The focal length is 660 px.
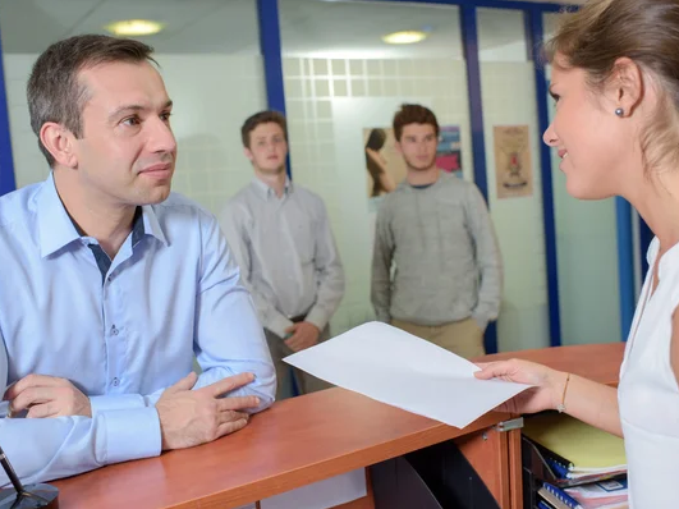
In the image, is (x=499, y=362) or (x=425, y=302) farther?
(x=425, y=302)

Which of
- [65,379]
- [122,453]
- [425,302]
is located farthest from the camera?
[425,302]

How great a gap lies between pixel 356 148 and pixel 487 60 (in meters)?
1.30

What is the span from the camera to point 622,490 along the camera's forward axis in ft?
4.09

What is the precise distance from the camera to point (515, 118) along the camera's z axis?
15.8ft

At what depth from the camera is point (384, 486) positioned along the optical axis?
4.42ft

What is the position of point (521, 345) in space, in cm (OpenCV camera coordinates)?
(137, 69, 500)

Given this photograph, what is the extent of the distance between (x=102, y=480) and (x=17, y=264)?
0.52 m

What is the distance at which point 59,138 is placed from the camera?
1.57 m

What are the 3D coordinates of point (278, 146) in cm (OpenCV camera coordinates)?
(-34, -59, 362)

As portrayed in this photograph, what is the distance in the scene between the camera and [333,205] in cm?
411

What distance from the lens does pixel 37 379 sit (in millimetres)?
1304

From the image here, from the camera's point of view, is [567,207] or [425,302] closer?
[425,302]

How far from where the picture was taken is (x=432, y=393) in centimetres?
113

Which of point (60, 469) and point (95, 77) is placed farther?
point (95, 77)

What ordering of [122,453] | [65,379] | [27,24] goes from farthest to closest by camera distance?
[27,24] > [65,379] > [122,453]

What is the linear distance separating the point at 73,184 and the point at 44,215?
0.17 metres

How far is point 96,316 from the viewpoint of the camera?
1.43m

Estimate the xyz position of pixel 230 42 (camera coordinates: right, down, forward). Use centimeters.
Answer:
(-62, -120, 375)

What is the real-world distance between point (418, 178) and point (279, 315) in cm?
120

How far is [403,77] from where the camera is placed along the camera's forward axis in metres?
4.31

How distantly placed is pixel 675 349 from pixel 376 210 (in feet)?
11.3

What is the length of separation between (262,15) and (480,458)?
3164mm
